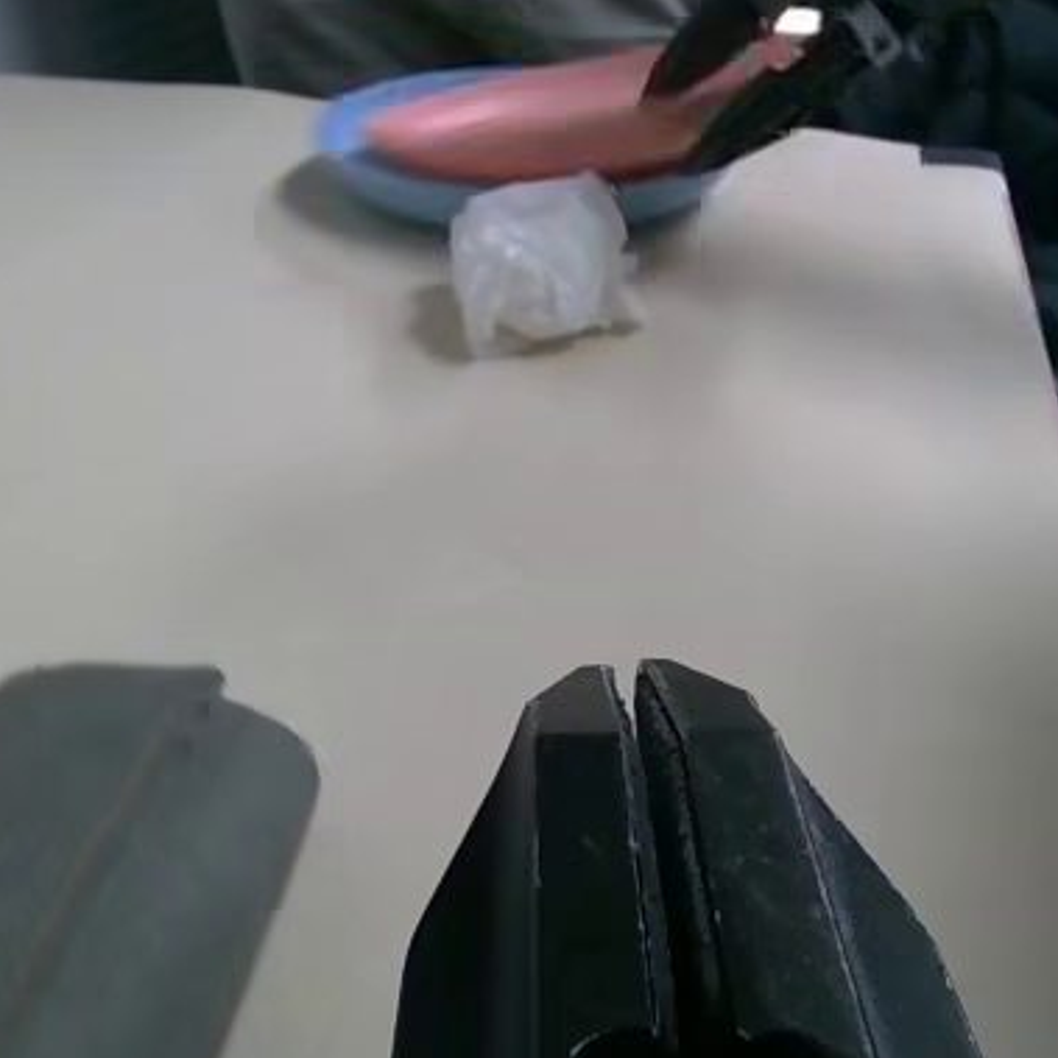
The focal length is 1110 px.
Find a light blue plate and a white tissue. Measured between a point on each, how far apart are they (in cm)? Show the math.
Light blue plate: at (375, 180), depth ≈ 43.1 cm
White tissue: at (542, 269), depth ≈ 34.9 cm
Gap across the image ≈ 8.8 cm
Depth gap = 43.1 - 34.9 = 8.2 cm
Total distance = sqrt(gap across the image^2 + depth gap^2) = sqrt(8.8^2 + 8.2^2) = 12.0 cm
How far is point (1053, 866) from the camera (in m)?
0.200
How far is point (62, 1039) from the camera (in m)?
0.138
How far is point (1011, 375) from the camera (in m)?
0.352
